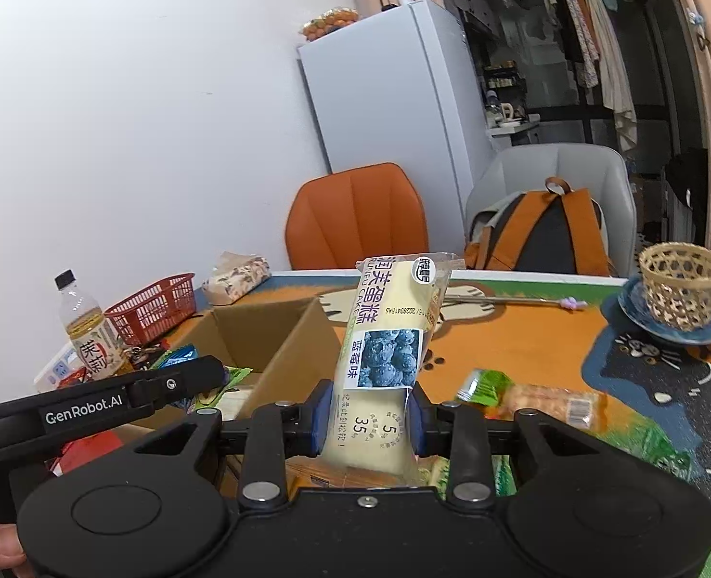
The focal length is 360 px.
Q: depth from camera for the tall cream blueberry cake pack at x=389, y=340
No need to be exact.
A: 14 centimeters
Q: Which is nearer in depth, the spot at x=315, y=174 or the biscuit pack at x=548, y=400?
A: the biscuit pack at x=548, y=400
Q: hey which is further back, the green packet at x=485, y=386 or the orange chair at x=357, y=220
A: the orange chair
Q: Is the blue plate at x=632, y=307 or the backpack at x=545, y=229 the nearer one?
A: the blue plate
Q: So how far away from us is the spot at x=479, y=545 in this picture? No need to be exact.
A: 4 centimeters
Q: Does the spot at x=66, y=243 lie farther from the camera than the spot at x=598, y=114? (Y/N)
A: N
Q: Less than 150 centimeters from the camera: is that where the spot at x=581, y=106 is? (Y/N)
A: N
